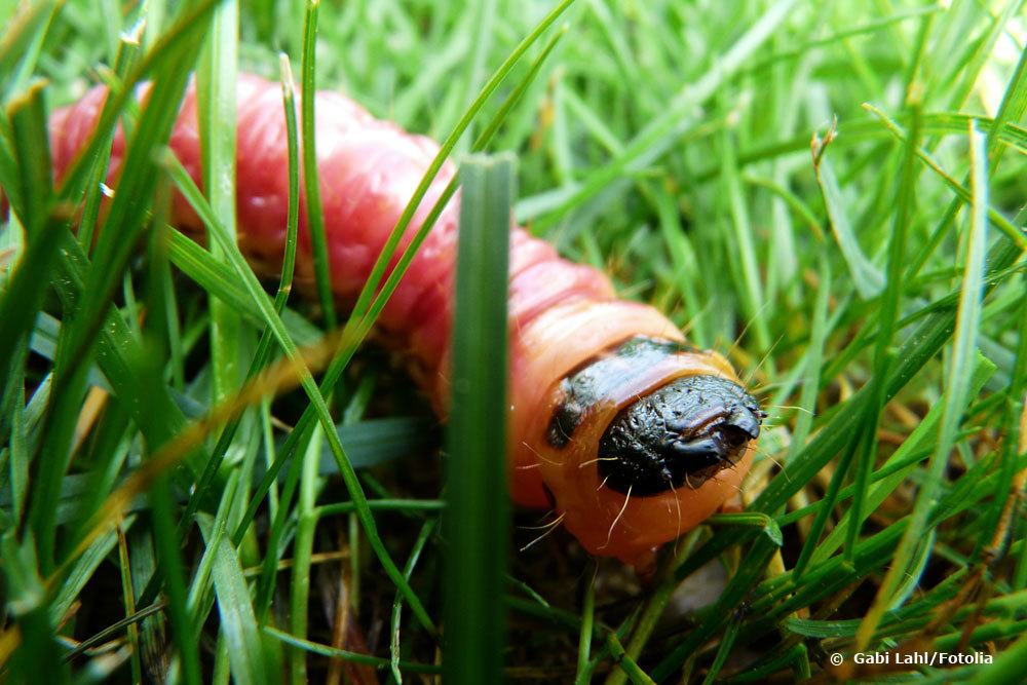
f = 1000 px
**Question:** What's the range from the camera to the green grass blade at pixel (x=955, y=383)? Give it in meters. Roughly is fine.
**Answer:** 0.05 m

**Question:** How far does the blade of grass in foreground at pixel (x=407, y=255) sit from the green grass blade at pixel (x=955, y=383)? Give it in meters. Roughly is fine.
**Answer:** 0.03 m

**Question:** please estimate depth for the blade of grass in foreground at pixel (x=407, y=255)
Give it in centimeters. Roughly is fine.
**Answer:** 6 cm

